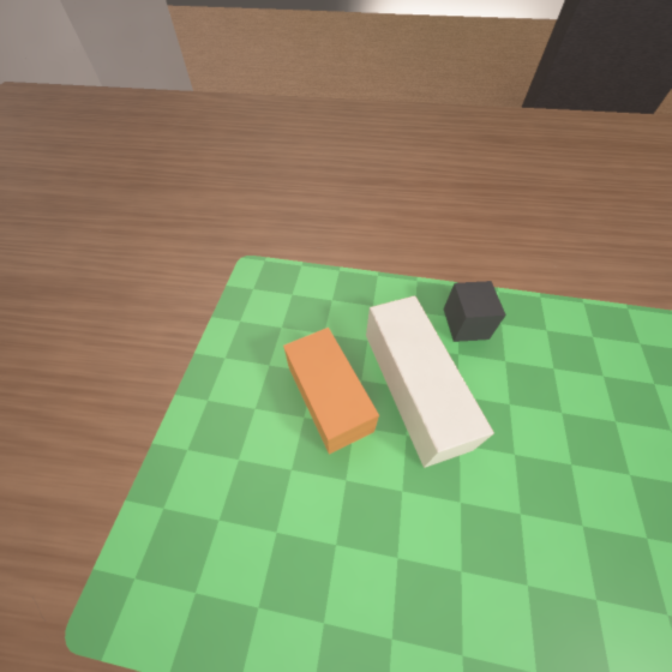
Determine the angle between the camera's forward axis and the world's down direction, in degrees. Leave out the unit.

33

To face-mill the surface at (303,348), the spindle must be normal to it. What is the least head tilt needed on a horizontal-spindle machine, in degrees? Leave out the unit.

90

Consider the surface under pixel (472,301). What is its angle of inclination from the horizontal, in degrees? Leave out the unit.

0

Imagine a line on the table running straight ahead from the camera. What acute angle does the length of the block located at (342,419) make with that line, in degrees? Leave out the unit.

26

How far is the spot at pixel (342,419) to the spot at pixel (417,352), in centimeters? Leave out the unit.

7.3

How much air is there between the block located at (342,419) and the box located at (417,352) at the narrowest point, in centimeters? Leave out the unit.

2.4

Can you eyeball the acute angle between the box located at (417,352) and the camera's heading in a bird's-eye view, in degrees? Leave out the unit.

18

